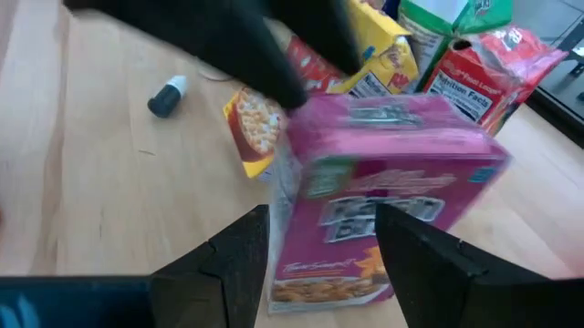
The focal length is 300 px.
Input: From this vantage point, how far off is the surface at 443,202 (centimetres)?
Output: 11 cm.
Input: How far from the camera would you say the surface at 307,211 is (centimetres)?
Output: 11 cm.
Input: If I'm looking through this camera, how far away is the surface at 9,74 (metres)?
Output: 0.25 m.
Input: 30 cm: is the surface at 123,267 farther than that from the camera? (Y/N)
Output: N.
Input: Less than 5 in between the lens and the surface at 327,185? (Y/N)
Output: Y.
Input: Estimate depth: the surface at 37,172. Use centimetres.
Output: 20 cm.
